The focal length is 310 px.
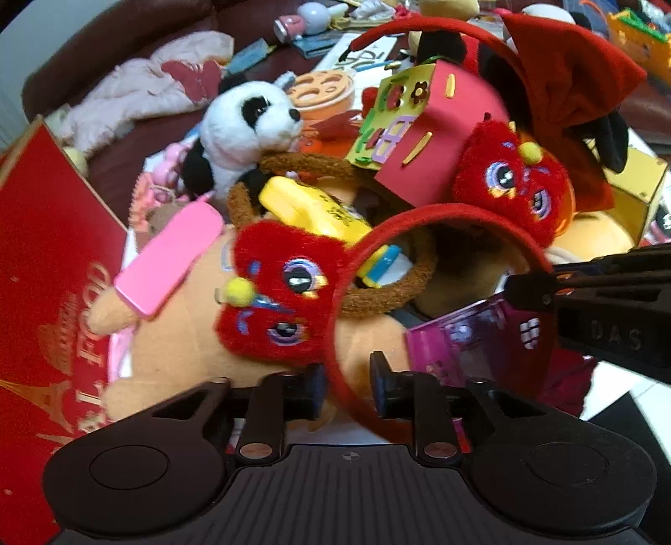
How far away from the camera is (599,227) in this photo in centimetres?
19.1

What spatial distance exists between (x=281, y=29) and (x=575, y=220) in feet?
2.669

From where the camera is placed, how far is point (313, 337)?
0.428ft

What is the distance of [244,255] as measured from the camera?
0.404ft

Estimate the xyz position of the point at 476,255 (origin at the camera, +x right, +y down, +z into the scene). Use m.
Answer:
(0.090, -0.021, 0.211)

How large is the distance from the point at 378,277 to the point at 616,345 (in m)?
0.138

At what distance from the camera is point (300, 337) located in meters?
0.130

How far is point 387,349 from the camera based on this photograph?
0.613 feet

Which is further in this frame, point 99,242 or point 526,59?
point 99,242

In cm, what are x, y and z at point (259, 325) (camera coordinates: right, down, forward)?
(-3.8, 1.7, 12.7)

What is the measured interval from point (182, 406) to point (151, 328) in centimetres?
11.9

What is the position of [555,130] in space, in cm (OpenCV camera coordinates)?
(13.9, -10.5, 16.0)

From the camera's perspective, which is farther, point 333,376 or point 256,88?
point 256,88

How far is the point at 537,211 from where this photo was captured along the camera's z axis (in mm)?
127

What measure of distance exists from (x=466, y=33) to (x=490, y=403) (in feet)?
0.606

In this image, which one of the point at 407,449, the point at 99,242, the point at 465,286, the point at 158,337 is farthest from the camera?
the point at 99,242

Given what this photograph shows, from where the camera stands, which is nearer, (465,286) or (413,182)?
(413,182)

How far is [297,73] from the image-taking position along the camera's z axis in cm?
53.7

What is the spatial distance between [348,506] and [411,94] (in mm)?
205

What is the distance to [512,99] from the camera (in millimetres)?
162

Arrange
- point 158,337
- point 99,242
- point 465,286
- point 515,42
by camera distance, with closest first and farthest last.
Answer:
point 515,42, point 158,337, point 465,286, point 99,242

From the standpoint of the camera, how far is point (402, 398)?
0.318 feet

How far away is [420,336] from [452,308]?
0.046 metres
